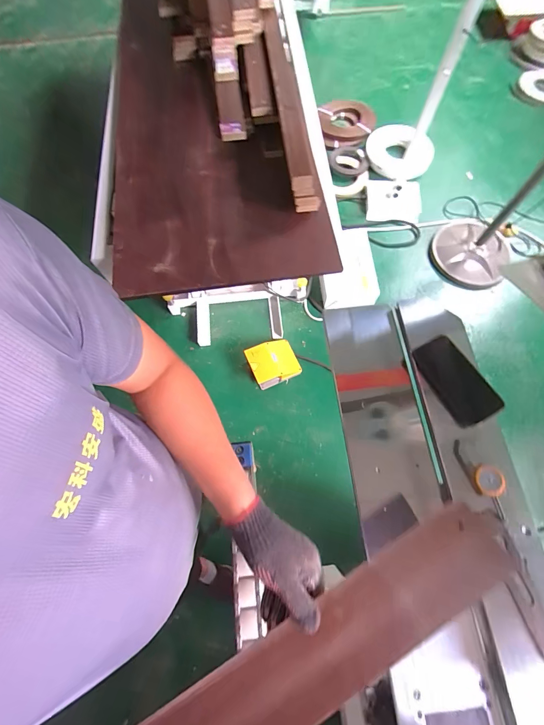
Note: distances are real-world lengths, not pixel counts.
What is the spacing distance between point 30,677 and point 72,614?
0.123 feet

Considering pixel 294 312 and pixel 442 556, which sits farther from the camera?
pixel 294 312

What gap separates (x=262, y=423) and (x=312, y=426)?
223mm

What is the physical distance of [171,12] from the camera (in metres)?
0.958

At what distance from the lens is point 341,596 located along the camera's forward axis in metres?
0.381

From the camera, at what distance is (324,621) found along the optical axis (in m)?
0.372

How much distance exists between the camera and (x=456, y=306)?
180.8cm

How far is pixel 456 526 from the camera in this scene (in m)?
0.404

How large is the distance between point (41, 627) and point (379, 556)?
1.134 ft

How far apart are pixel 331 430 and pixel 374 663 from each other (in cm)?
109.8

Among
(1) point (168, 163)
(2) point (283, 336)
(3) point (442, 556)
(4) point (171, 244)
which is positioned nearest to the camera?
(3) point (442, 556)

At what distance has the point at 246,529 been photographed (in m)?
0.381

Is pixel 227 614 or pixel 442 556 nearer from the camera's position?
pixel 442 556

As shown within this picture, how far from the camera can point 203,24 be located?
994mm

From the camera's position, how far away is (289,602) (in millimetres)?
364

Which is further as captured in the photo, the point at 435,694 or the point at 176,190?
the point at 176,190

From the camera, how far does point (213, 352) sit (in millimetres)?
1552

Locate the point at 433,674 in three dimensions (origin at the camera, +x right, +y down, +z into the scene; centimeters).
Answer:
(23.2, 44.6, 46.1)

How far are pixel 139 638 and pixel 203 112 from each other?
1275 mm

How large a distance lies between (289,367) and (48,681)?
4.110ft

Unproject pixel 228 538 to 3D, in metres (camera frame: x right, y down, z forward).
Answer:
(-0.185, 0.742, 1.360)

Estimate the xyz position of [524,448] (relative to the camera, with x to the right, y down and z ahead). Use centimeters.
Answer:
(116.3, 39.6, 148.4)

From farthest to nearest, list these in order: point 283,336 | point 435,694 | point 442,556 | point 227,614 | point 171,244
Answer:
point 283,336
point 227,614
point 171,244
point 435,694
point 442,556
